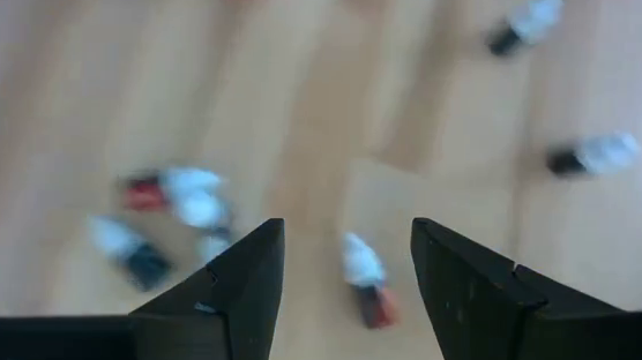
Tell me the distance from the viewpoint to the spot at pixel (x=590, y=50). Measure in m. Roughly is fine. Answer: 0.24 meters.
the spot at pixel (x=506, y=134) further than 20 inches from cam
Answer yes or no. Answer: No.
